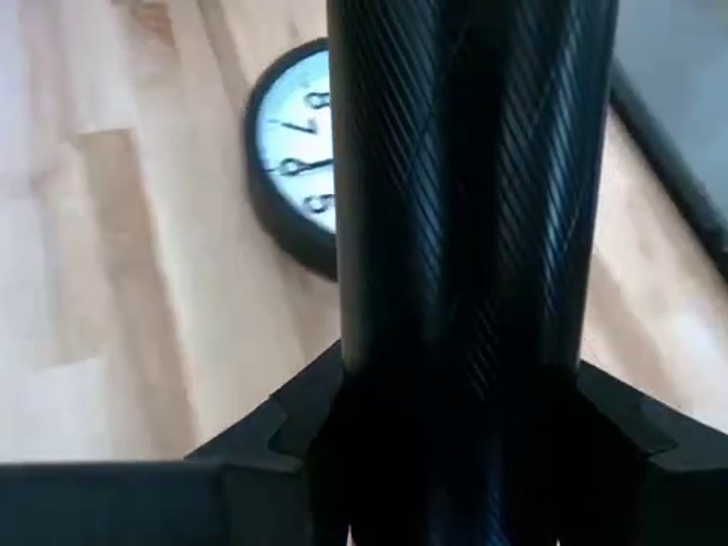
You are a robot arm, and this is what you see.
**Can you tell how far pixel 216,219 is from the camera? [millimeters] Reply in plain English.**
Relative to the camera, pixel 216,219 sits at a depth of 342 mm.

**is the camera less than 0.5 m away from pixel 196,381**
Yes

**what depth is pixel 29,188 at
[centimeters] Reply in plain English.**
Measured from the camera, pixel 29,188 is 33.2 cm away.

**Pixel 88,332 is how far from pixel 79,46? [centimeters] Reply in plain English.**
The real-world distance between pixel 79,46 and pixel 88,332 is approximately 23.8 cm.

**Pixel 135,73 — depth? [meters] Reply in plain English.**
Pixel 135,73 sits 0.388 m from the camera.

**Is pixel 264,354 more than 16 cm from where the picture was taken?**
Yes

